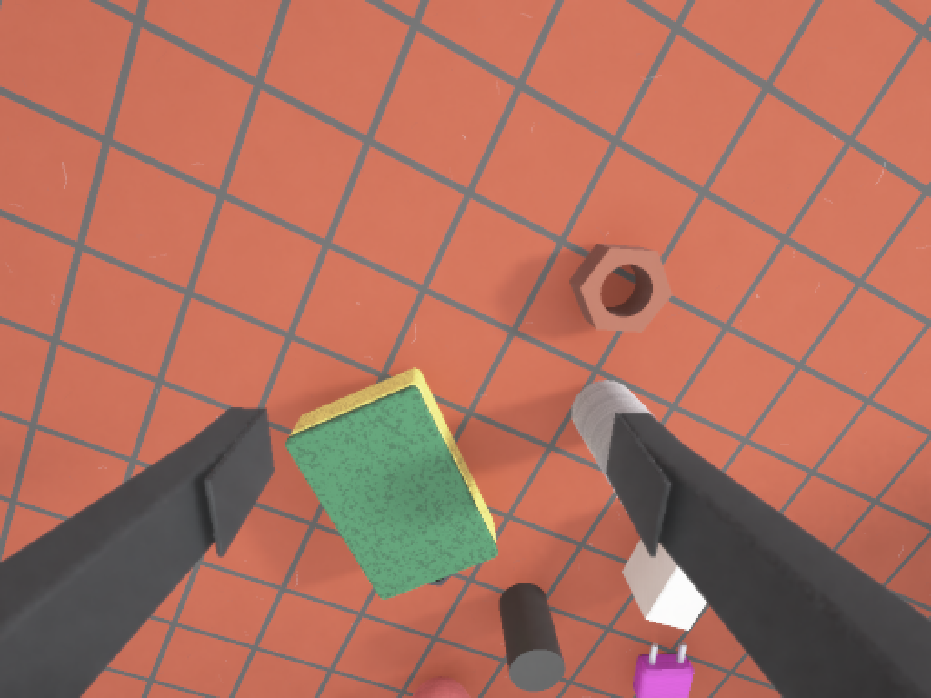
The lateral correction needed for the plug at (662, 675) is to the right.
The left/right displacement of the nut at (640, 297) relative to the tool tip is 3.8 in to the right.
Given the cylinder at (530, 638) and the sponge at (395, 484), the closer one to the gripper is the sponge.
